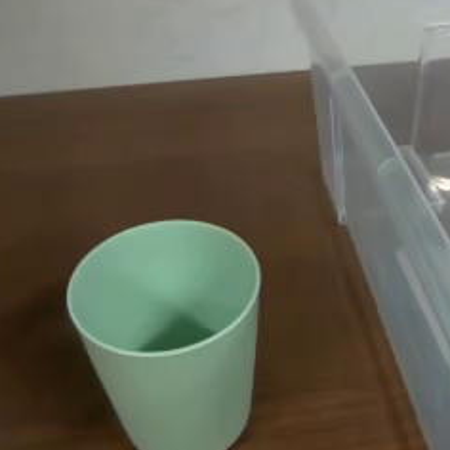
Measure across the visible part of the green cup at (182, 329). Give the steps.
Physical span: about 10.1 cm
Endpoints: (136, 228), (234, 441)
Span in pixels = sqrt((234 - 136)^2 + (441 - 228)^2) = 234 px
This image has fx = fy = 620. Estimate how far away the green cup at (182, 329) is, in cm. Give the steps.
Depth = focal length * physical span / span in pixels = 620 * 10.1 / 234 = 26.8 cm
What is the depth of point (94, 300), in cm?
26.3
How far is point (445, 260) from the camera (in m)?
0.172
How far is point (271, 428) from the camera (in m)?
0.281
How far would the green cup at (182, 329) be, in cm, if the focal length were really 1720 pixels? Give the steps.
Depth = focal length * physical span / span in pixels = 1720 * 10.1 / 234 = 74.2 cm
